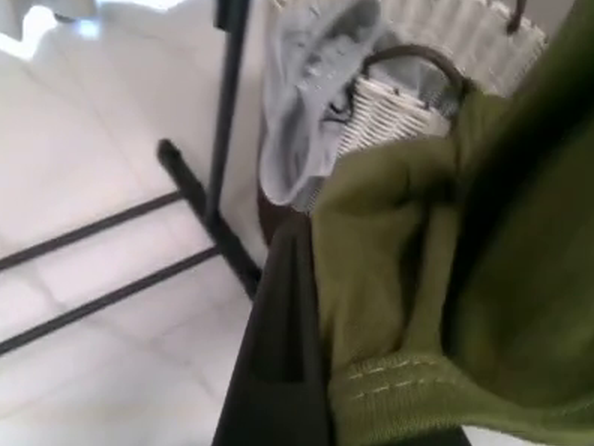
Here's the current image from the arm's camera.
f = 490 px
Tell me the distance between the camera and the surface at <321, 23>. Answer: It's roughly 49.9 centimeters from the lens.
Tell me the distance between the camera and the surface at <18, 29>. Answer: It's roughly 105.3 centimeters from the lens.
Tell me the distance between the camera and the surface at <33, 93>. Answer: It's roughly 101.4 centimeters from the lens.
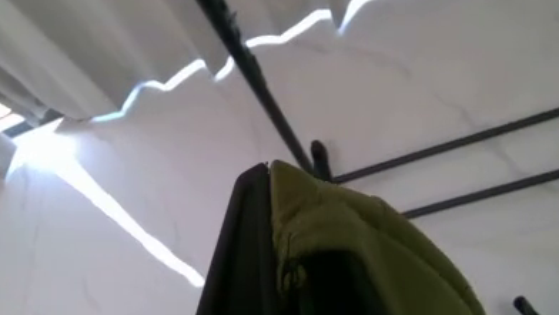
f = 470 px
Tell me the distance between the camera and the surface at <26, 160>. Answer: It's roughly 162.1 centimeters from the lens.
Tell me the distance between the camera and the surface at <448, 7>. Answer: It's roughly 134.4 centimeters from the lens.
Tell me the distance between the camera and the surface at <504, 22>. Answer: It's roughly 125.7 centimeters from the lens.
